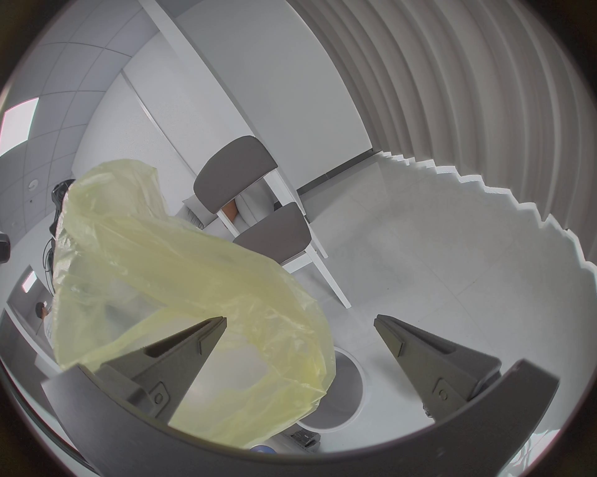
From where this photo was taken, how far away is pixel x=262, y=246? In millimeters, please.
552 mm

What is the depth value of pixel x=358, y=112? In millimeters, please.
1509 mm

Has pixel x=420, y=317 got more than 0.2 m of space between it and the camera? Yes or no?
yes

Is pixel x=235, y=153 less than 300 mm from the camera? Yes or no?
no

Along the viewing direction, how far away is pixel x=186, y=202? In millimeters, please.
1590 mm

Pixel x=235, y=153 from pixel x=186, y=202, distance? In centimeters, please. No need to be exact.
140 cm

